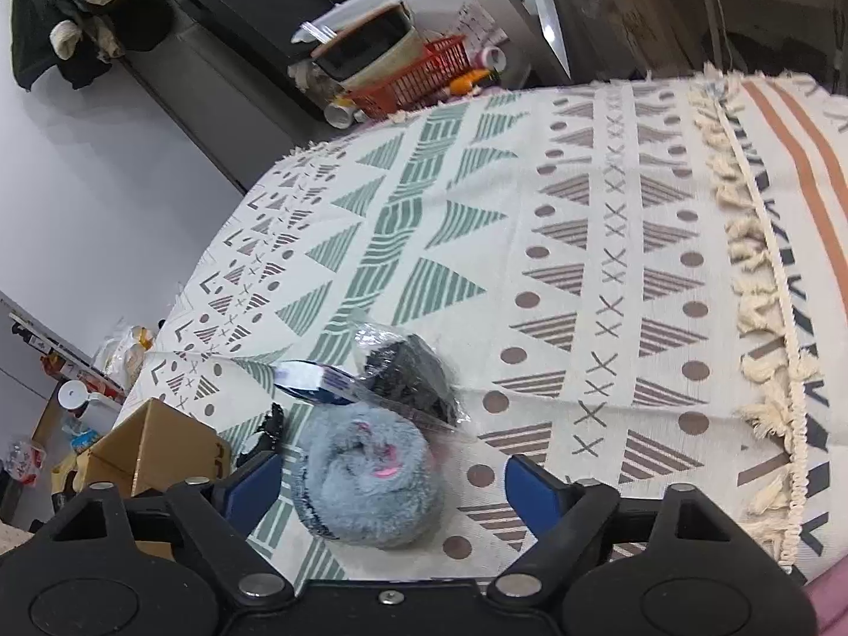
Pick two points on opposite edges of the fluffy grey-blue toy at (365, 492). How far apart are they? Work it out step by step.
Physical span ~ 7.7 cm
Edges: (352, 544), (386, 409)
Apparent span = sqrt((386 - 352)**2 + (544 - 409)**2) = 139 px
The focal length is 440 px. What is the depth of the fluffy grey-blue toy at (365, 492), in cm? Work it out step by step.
Depth = focal length * physical span / apparent span = 440 * 7.7 / 139 = 24.4 cm
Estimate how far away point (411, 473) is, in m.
0.218
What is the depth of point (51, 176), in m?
1.053
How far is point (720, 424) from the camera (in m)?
0.183
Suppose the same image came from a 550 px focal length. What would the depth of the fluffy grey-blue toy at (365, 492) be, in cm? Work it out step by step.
Depth = focal length * physical span / apparent span = 550 * 7.7 / 139 = 30.5 cm
